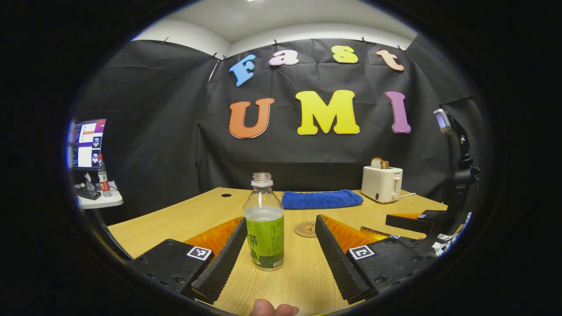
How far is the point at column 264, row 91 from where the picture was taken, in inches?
31 inches

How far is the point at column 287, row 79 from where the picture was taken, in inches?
29 inches

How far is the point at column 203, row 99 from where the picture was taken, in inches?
34 inches

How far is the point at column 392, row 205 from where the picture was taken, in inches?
15 inches

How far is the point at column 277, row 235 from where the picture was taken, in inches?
6 inches

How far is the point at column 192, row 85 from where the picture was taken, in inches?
29 inches

